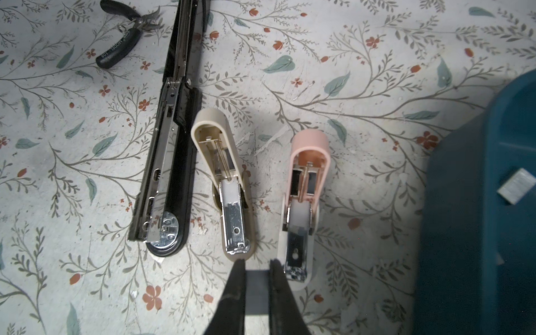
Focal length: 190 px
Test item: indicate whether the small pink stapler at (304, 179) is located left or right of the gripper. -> right
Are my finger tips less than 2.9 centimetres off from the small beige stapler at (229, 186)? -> no
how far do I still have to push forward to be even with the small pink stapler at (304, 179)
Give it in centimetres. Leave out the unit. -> 4.0
